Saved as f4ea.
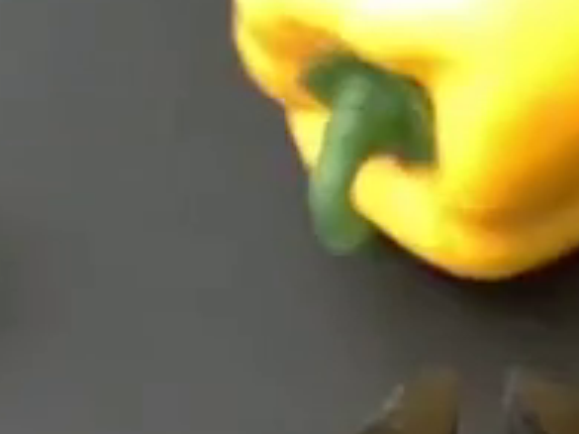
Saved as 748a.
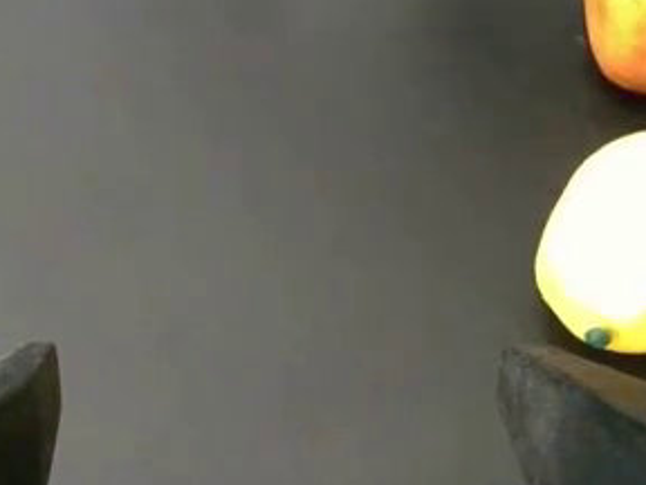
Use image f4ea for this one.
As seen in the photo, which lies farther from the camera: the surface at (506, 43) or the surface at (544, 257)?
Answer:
Comparing the surface at (506, 43) with the surface at (544, 257), the object at greater depth is the surface at (544, 257).
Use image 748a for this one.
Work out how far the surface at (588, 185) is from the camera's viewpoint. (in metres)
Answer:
The camera is separated from the surface at (588, 185) by 0.216m.
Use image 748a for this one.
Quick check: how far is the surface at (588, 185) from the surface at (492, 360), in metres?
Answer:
The distance separating the surface at (588, 185) and the surface at (492, 360) is roughly 0.058m.
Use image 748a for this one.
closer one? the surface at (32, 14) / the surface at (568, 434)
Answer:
From the camera's viewpoint, the closer of the surface at (32, 14) and the surface at (568, 434) is the surface at (568, 434).
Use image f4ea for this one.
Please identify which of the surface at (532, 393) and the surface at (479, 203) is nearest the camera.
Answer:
Of the surface at (479, 203) and the surface at (532, 393), the one nearer the lens is the surface at (532, 393).
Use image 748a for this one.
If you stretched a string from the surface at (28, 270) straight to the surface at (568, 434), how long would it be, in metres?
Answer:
The distance from the surface at (28, 270) to the surface at (568, 434) is 0.216m.
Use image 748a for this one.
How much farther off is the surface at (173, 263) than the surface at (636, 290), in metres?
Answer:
The additional distance from the camera to the surface at (173, 263), beyond the surface at (636, 290), is 0.057m.
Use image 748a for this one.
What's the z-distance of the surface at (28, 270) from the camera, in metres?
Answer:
The surface at (28, 270) appears at a camera distance of 0.257m.
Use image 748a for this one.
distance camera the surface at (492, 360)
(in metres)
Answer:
The distance between the lens and the surface at (492, 360) is 0.231m.
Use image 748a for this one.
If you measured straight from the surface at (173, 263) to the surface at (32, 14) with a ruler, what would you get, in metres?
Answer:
The Euclidean distance from the surface at (173, 263) to the surface at (32, 14) measures 0.170m.
